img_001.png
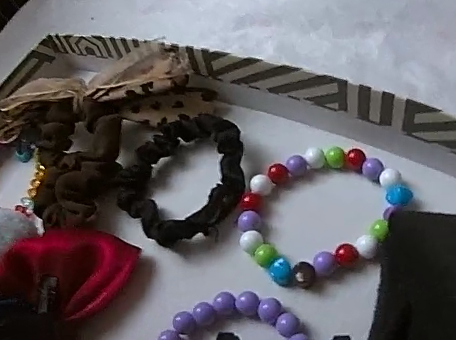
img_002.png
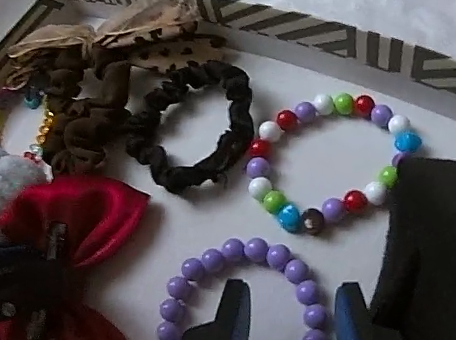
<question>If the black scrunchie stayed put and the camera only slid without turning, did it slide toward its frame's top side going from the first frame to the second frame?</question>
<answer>no</answer>
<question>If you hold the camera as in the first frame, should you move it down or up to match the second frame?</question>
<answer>down</answer>
